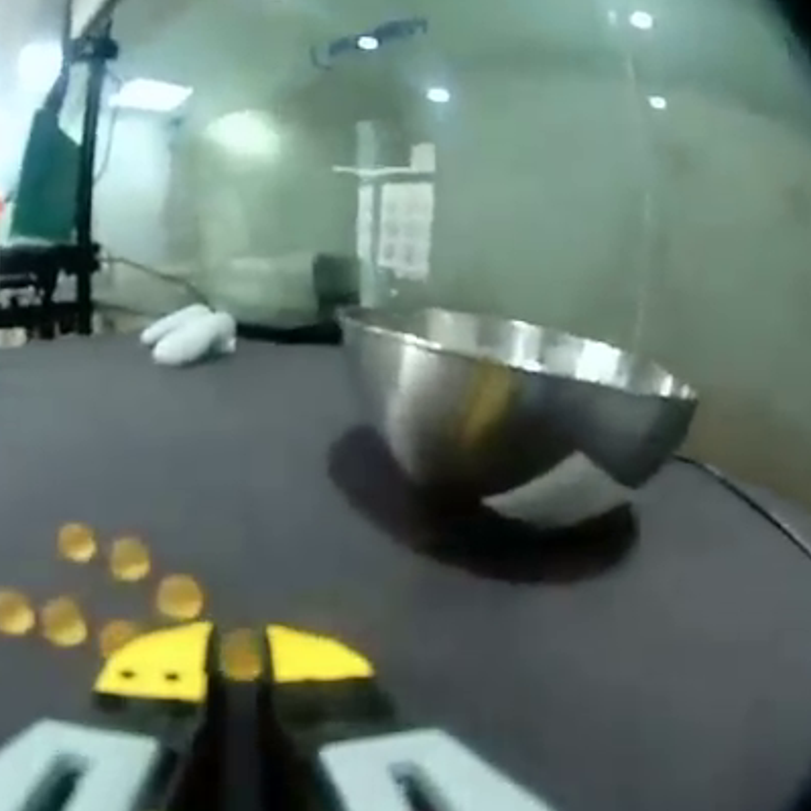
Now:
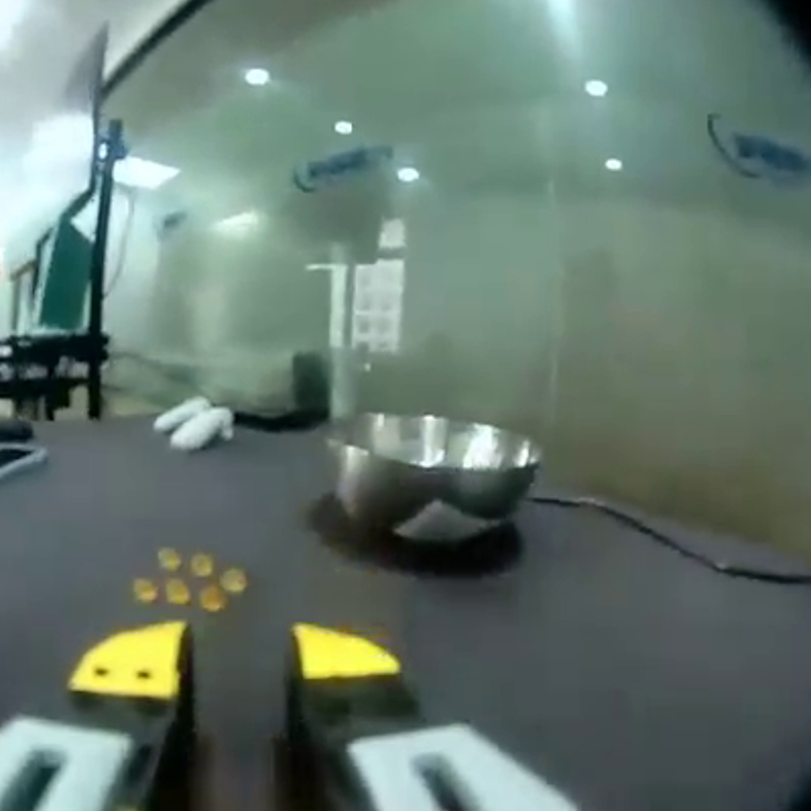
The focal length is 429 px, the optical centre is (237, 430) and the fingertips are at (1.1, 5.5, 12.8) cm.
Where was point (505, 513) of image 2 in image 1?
[647, 476]
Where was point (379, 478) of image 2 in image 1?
[465, 401]
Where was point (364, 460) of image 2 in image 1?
[435, 365]
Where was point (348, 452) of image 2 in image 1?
[404, 350]
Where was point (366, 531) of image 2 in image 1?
[418, 492]
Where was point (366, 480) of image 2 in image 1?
[438, 401]
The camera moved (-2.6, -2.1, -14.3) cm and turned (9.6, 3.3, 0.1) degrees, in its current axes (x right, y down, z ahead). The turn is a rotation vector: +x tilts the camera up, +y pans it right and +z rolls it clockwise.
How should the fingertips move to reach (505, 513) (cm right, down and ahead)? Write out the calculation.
Match in image 1: (647, 476)
Lens distortion: too large to triangulate
Estimated depth ≈ 27.5 cm
Right of the camera ≈ 20.3 cm
Down from the camera ≈ 6.2 cm
Offset = (right, down, depth) − fingertips = (20.3, 6.2, 27.5) − (1.1, 5.5, 12.8) = (19.2, 0.7, 14.7) cm
Between the fingers? no
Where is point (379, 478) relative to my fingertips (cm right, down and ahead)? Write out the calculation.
Match in image 1: (465, 401)
Lens distortion: too large to triangulate
Estimated depth ≈ 28.2 cm
Right of the camera ≈ 9.7 cm
Down from the camera ≈ 3.3 cm
Offset = (right, down, depth) − fingertips = (9.7, 3.3, 28.2) − (1.1, 5.5, 12.8) = (8.6, -2.2, 15.4) cm
Between the fingers? no
